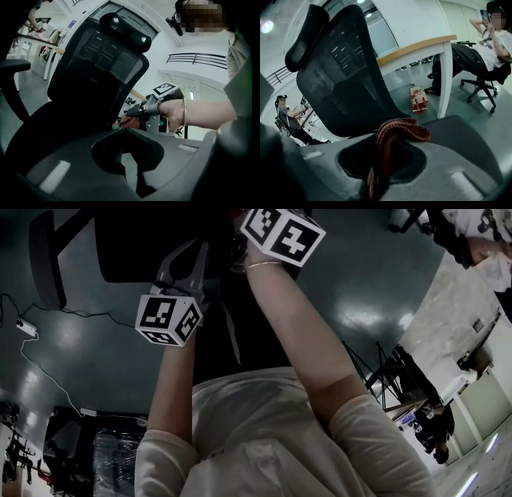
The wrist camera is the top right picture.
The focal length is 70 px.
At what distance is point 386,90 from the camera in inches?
8.03

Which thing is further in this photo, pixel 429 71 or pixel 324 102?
pixel 429 71

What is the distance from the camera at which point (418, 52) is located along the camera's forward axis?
0.202 metres

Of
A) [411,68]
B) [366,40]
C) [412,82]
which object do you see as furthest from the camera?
[411,68]

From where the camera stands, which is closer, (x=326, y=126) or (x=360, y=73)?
(x=360, y=73)

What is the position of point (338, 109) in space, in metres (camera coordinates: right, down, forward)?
(-0.211, 0.038, 0.254)

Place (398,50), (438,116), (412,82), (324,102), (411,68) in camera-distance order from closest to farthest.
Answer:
(398,50)
(324,102)
(438,116)
(412,82)
(411,68)

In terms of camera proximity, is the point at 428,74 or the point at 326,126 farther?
the point at 428,74

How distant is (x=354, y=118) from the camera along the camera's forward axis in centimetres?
27.4

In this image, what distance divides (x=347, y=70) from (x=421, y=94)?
0.851 m

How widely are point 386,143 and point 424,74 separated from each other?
169.0 centimetres

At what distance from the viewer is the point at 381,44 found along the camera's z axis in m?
2.079

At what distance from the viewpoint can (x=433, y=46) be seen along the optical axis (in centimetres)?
18.6

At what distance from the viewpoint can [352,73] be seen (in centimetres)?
19.5

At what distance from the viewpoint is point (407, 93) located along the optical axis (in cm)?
116.1

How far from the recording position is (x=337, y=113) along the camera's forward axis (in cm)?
26.5

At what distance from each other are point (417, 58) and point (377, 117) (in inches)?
11.29

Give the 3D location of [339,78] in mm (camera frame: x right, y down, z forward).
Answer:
(-165, -79, 201)

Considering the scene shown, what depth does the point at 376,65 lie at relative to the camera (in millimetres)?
176

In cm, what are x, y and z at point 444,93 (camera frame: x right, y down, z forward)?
(41.3, -5.1, 38.6)

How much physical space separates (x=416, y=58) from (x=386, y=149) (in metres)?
0.296

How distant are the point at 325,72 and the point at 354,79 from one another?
133mm

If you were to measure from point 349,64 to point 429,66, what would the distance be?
6.719 feet
